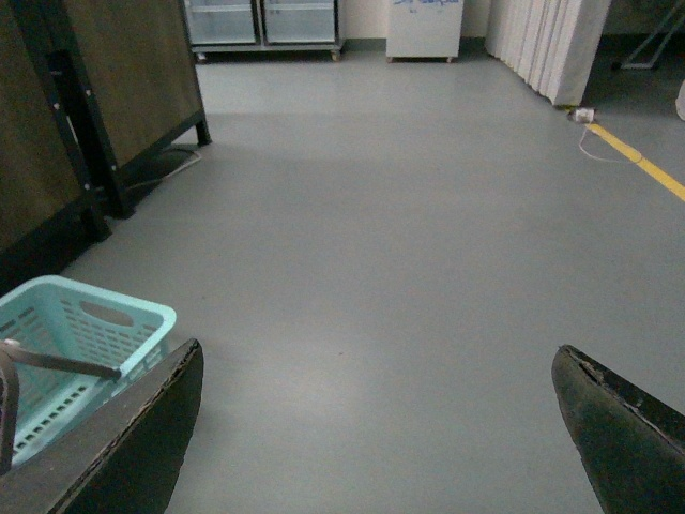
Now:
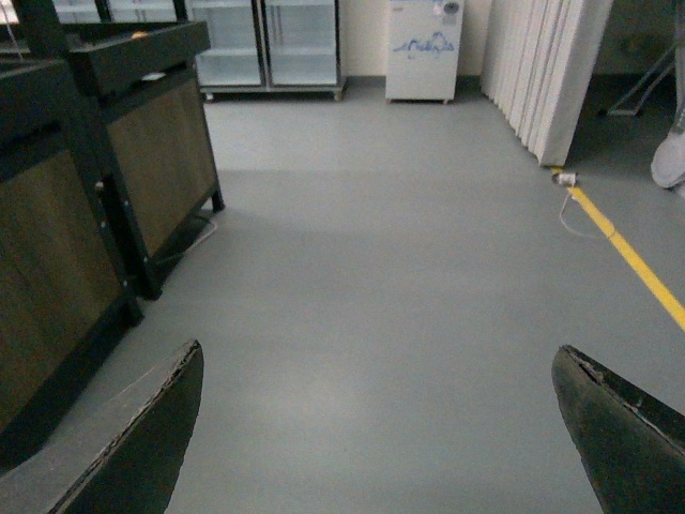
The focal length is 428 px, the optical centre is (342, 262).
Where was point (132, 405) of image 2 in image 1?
on the gripper
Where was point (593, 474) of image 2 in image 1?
on the gripper
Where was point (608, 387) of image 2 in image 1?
on the gripper
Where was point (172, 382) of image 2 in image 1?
on the gripper
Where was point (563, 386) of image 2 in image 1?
on the gripper
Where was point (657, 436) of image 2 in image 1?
on the gripper
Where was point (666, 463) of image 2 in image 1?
on the gripper
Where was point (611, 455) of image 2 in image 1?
on the gripper
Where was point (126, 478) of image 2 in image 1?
on the gripper
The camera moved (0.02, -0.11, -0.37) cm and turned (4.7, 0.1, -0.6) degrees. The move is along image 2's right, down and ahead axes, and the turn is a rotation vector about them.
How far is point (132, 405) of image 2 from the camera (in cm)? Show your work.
Match in image 1: it moves with the camera, so can't triangulate
Depth ≈ 7.4 cm
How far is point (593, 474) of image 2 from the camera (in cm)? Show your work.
Match in image 1: it moves with the camera, so can't triangulate
Depth ≈ 8.6 cm
